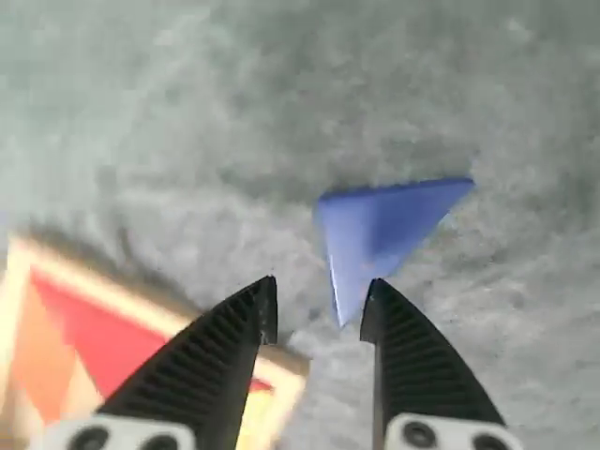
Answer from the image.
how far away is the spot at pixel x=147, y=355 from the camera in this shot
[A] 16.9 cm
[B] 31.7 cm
A
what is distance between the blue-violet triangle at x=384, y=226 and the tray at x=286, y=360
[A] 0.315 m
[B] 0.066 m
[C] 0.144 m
B
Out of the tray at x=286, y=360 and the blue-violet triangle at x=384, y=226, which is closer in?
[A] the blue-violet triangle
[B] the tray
A
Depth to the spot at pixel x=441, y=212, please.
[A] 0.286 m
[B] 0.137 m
B
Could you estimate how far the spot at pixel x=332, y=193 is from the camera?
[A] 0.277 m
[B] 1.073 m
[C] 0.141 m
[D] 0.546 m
C
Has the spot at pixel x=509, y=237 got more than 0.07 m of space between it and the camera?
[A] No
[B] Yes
B
